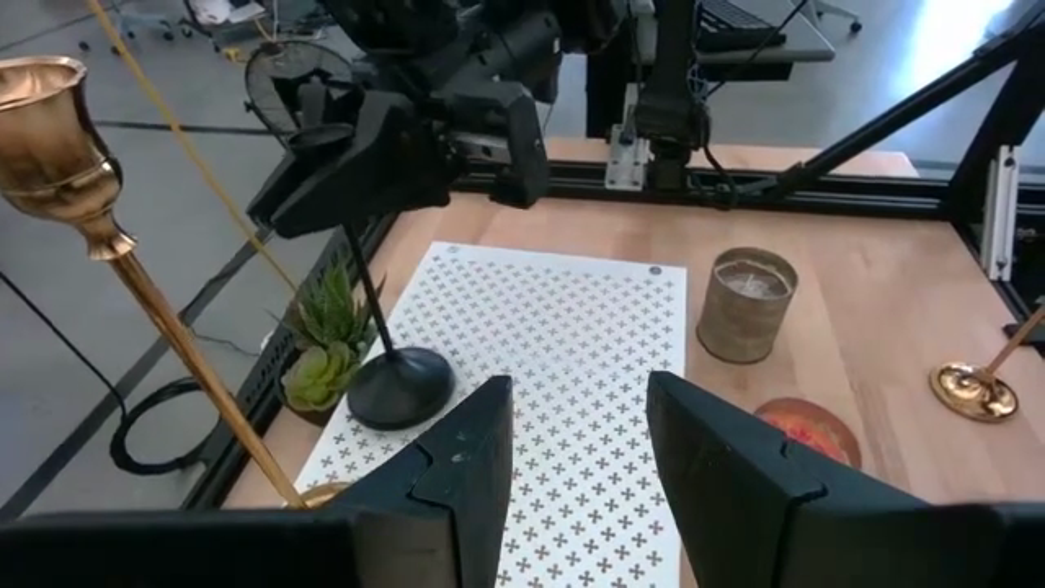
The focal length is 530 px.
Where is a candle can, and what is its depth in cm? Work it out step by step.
Position in the image: (753, 283)
Endpoints: (726, 359), (763, 251)
Size in the image = sqrt((763 - 726)^2 + (359 - 251)^2) = 114 px
Real size: about 11.1 cm
Distance from the camera = focal length * real size / size in the image = 530 * 11.1 / 114 = 51.6 cm
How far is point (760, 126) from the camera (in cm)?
249.7
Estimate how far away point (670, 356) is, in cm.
35.8
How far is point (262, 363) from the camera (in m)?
0.54
